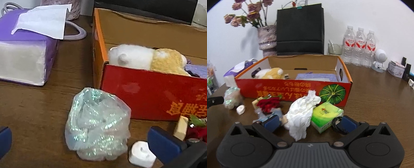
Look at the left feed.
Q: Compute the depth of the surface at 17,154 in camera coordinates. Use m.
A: The camera is 0.19 m from the surface at 17,154.
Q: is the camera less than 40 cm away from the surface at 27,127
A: Yes.
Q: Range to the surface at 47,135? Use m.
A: Roughly 0.21 m from the viewpoint.
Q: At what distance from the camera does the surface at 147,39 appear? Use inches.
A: It's 17 in away.
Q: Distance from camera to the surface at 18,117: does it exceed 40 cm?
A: No.
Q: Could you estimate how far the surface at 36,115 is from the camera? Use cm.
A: About 24 cm from the camera.
